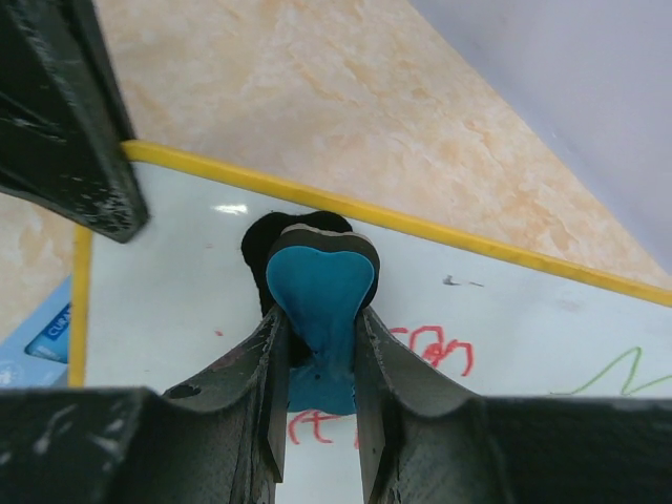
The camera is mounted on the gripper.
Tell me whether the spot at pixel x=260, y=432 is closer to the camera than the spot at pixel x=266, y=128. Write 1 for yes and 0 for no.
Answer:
1
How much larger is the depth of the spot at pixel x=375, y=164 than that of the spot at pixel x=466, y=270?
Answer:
Roughly 0.228 m
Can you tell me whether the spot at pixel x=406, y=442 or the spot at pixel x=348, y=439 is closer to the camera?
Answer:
The spot at pixel x=406, y=442
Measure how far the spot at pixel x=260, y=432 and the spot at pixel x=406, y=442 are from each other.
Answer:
Roughly 0.037 m
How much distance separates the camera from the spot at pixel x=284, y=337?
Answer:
Roughly 0.118 m
